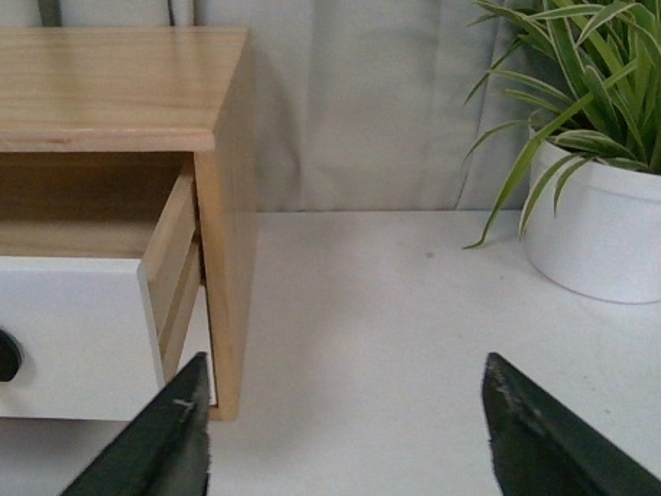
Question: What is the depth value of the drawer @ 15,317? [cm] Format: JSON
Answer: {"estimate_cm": 20.8}

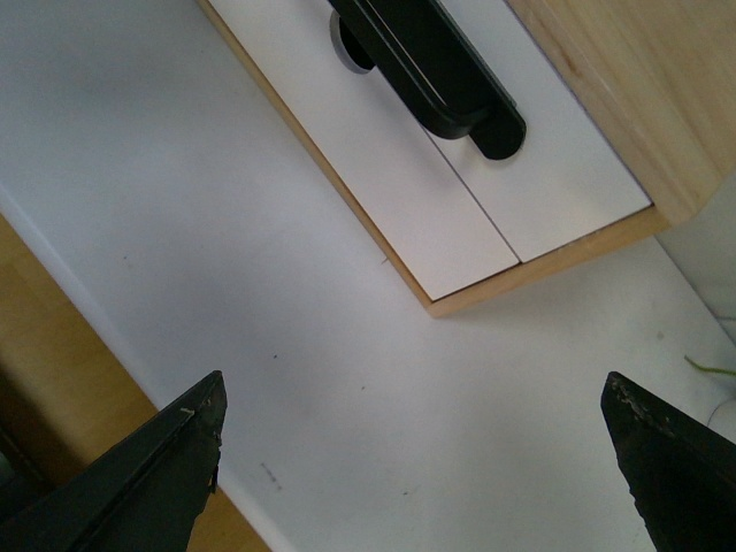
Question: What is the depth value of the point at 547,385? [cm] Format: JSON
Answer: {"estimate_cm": 40.5}

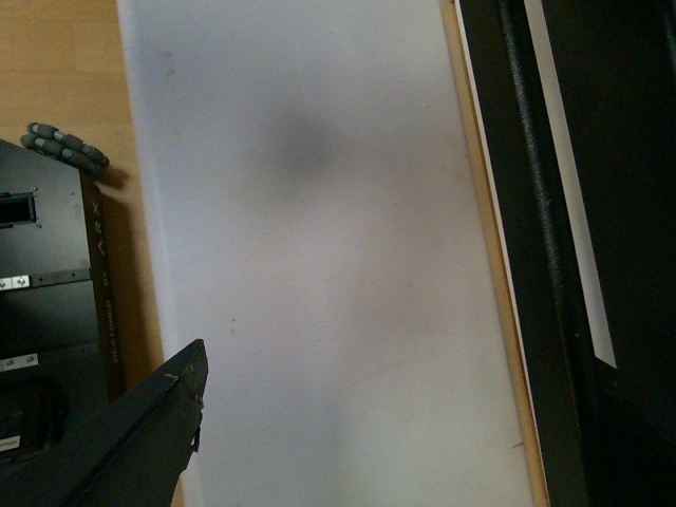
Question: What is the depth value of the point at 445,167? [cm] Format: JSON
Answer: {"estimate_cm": 27.0}

